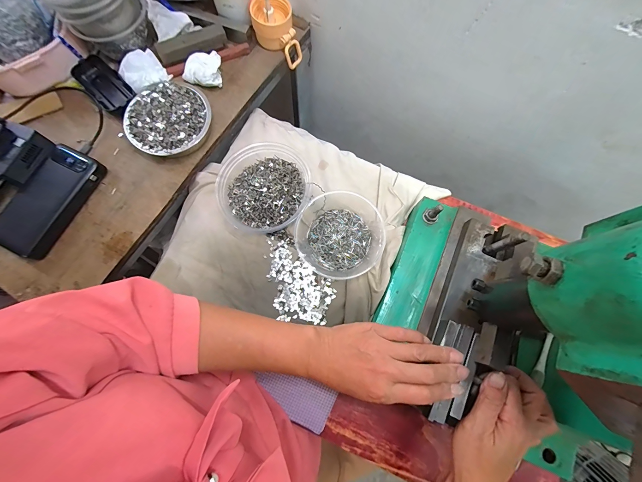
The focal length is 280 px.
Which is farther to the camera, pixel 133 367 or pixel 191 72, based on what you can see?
pixel 191 72

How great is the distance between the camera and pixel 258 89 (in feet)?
1.505

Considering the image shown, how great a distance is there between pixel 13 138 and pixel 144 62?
19.8 centimetres

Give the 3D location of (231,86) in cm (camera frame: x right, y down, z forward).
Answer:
(-14.7, -25.3, 45.4)

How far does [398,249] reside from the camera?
0.392m

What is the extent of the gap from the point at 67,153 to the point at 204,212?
0.650ft

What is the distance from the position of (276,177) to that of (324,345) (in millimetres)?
239

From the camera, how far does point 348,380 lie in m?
0.273

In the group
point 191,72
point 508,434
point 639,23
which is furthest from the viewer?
point 191,72

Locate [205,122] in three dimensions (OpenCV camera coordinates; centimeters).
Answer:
(-17.0, -17.5, 41.0)

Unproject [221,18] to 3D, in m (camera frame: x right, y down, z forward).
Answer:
(-0.162, -0.363, 0.452)

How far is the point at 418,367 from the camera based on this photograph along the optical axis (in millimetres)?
260

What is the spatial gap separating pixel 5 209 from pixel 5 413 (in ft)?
1.213

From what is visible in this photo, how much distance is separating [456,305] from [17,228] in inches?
22.40

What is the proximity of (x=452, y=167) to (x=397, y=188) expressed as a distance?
0.800ft

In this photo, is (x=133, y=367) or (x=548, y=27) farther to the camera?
(x=548, y=27)

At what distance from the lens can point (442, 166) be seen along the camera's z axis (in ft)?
2.046

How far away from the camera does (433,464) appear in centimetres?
35.3

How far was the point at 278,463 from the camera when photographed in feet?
0.763

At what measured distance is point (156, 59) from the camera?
43.2cm

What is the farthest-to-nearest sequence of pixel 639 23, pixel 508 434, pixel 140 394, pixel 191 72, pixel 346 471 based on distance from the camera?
pixel 346 471 > pixel 191 72 > pixel 639 23 > pixel 508 434 > pixel 140 394

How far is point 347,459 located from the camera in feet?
1.603
